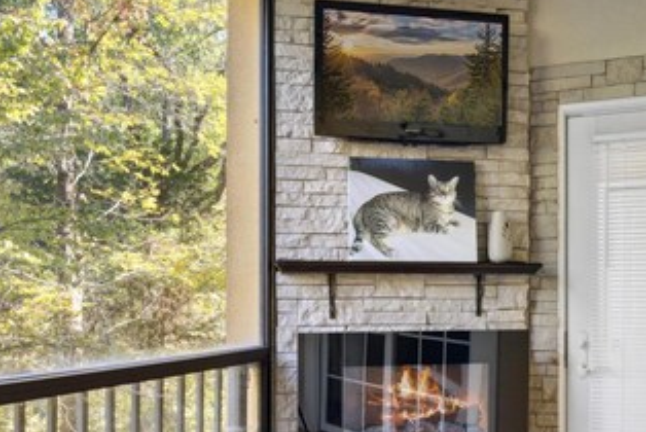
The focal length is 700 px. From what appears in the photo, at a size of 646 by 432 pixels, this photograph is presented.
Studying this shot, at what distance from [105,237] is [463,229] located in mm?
1337

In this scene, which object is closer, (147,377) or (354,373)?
(147,377)

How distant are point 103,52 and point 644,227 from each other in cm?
202

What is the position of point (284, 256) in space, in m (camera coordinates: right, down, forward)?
(-0.14, 0.16, 2.69)

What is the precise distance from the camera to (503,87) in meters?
2.82

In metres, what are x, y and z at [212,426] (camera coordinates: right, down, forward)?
(-0.38, 0.74, 2.45)

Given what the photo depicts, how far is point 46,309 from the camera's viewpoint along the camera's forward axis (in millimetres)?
1842

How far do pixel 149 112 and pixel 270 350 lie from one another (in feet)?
3.13

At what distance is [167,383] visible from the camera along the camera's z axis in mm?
2279

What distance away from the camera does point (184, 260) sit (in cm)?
238

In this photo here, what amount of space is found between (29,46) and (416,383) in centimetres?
170

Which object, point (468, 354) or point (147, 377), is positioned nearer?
point (147, 377)

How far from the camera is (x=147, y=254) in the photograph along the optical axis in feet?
7.28

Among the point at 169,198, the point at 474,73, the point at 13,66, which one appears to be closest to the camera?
the point at 13,66

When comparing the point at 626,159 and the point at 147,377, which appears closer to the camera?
the point at 147,377

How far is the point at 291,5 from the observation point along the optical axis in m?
2.80

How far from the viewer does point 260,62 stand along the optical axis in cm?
278

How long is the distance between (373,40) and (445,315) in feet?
3.64

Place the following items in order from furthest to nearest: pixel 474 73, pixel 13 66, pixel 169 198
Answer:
pixel 474 73
pixel 169 198
pixel 13 66

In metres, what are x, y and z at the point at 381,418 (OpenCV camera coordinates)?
(0.23, 0.79, 2.63)

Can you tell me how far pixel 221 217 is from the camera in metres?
2.59

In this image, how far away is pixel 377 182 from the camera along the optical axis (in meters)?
2.73

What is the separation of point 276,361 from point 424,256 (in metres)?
0.70
